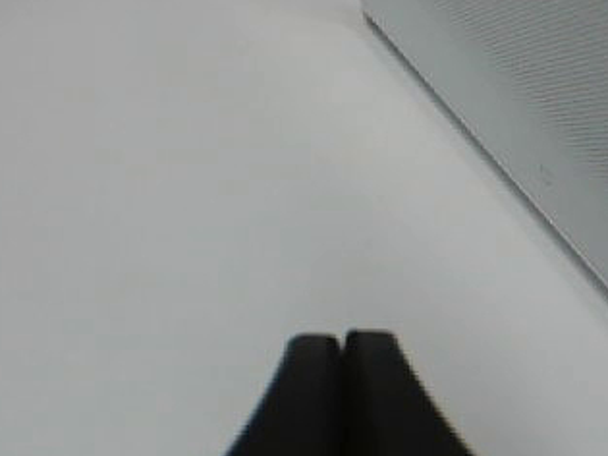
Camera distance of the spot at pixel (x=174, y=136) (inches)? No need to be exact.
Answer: Roughly 20 inches
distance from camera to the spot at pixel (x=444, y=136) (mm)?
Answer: Roughly 484 millimeters
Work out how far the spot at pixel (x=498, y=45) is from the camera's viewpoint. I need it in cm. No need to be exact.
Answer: Roughly 41 centimeters
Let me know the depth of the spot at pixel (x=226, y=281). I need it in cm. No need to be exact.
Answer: Roughly 45 centimeters
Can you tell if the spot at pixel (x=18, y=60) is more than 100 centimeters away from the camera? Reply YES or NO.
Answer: NO
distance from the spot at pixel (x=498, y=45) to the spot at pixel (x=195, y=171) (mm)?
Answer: Roughly 170 millimeters
